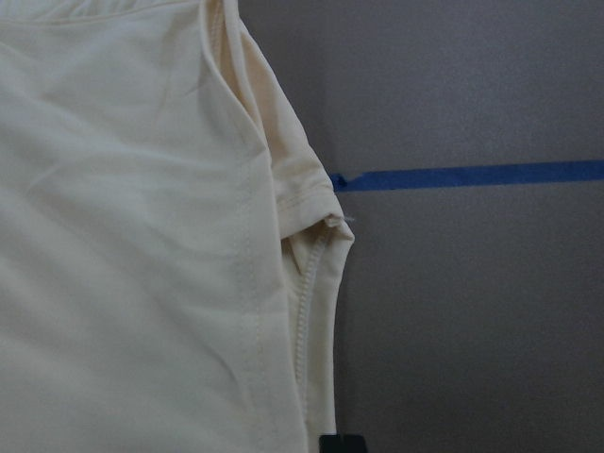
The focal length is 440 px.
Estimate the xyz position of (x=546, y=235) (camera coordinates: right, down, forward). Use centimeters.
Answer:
(10.6, 0.5, 19.1)

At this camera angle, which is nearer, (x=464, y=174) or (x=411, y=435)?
(x=411, y=435)

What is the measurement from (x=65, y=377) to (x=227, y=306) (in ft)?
0.25

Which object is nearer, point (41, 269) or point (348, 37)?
point (41, 269)

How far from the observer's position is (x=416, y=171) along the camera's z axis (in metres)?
0.21

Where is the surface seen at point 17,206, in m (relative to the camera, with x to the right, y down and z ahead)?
(-0.142, -0.009, 0.217)

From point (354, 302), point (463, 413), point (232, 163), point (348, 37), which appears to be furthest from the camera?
point (348, 37)

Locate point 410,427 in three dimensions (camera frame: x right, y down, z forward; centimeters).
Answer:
(4.2, 8.0, 17.3)

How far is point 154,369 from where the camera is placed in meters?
0.18

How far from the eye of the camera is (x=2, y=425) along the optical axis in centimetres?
18.4

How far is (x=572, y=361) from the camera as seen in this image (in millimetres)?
172

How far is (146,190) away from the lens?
0.700 feet

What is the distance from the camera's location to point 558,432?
0.540 feet

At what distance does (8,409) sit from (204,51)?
0.20 m

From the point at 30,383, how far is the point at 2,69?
0.17 meters

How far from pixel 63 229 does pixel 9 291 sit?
0.04 metres

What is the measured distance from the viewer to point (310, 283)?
198mm

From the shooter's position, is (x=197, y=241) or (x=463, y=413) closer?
(x=463, y=413)

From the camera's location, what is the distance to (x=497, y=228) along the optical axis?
19.5cm

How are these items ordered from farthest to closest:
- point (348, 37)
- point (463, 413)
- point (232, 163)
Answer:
1. point (348, 37)
2. point (232, 163)
3. point (463, 413)

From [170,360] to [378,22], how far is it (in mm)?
207

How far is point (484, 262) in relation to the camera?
0.19 meters

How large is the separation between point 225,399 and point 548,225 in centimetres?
15.8
